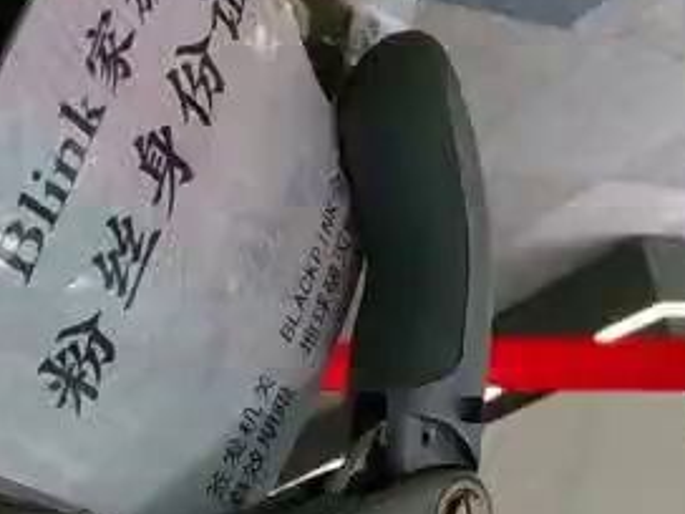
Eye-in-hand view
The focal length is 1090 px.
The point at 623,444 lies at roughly 326 centimetres from the camera.
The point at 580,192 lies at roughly 280 centimetres from the camera.
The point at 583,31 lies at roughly 204 centimetres from the camera.
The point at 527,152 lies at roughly 248 centimetres from the camera.
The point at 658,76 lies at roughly 228 centimetres from the camera.
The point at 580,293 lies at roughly 340 centimetres from the camera.
